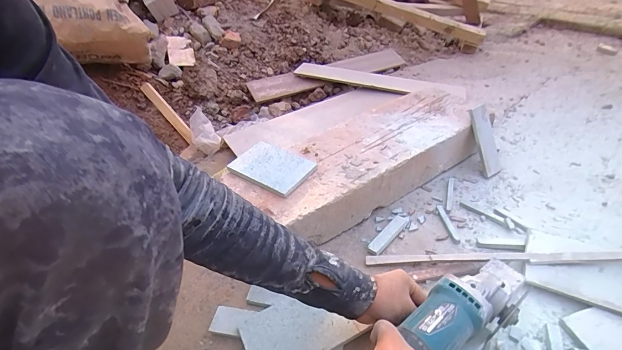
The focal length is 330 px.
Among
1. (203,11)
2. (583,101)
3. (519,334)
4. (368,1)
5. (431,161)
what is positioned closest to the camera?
(519,334)

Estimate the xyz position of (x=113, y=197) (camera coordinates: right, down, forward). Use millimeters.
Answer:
(-88, 10, 145)

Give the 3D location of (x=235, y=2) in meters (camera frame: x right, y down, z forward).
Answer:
(-0.293, -0.668, 1.269)

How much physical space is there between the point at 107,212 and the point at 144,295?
2.44 inches

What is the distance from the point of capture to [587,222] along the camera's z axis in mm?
613

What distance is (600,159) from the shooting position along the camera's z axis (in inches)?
29.74

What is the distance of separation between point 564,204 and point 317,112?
25.66 inches

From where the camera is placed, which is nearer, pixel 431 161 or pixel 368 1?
pixel 431 161

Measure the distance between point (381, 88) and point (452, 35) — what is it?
0.580 metres

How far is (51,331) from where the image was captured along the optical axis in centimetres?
15.2

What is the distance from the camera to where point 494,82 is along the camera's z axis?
1.094 m

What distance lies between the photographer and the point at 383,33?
1.423 m

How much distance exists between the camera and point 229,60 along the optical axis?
1127mm

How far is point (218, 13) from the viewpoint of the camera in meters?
1.214

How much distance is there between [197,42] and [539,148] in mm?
1079

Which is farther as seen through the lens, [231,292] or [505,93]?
[505,93]

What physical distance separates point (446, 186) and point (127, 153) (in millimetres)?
680

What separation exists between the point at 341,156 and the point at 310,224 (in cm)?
17.2

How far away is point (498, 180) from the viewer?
28.33 inches

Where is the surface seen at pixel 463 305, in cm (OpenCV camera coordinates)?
(17.1, 14.7, 36.9)

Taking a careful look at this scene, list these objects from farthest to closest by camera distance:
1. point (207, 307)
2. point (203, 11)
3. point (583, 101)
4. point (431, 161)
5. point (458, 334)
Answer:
point (203, 11) > point (583, 101) > point (431, 161) > point (207, 307) > point (458, 334)

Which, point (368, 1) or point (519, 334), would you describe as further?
point (368, 1)

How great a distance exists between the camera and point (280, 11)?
1.373m
